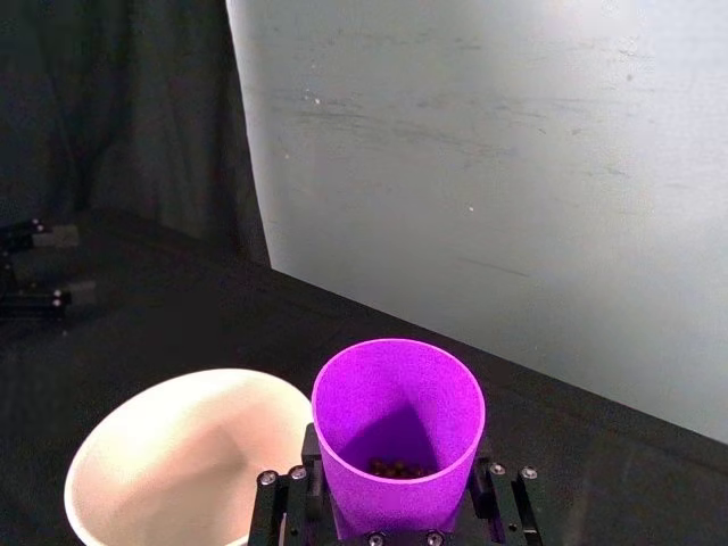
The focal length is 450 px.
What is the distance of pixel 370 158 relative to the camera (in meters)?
0.80

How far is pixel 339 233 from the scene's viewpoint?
0.91m

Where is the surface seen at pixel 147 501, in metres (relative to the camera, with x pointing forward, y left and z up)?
(0.275, 0.134, -0.141)

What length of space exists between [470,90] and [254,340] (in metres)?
0.47

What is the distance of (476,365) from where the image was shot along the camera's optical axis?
16.89 inches

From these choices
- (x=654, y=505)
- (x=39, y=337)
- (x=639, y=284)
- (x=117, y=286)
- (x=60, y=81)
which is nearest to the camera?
(x=654, y=505)

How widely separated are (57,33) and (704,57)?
90.9 centimetres

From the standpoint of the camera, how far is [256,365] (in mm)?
434

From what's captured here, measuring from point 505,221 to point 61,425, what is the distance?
610mm

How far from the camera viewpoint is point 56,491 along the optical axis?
312 mm

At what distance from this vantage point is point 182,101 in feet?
2.71

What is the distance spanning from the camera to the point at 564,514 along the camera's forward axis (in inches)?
11.74

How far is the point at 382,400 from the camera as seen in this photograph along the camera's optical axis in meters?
0.16

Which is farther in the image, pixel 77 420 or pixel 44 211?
pixel 44 211

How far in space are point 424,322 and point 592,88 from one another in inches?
18.84

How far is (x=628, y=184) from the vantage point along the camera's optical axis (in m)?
0.58

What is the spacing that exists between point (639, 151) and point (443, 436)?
55.6 centimetres

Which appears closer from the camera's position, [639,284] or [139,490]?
[139,490]

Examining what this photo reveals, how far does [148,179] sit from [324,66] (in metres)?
0.41

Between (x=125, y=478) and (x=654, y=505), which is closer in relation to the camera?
(x=125, y=478)

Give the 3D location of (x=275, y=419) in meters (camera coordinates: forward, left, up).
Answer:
(0.300, 0.059, -0.098)

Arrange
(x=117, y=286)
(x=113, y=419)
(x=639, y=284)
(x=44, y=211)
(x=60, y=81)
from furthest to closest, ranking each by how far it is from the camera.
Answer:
(x=44, y=211)
(x=60, y=81)
(x=639, y=284)
(x=117, y=286)
(x=113, y=419)

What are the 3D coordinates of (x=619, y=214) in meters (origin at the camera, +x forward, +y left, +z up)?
(0.599, -0.345, 0.080)
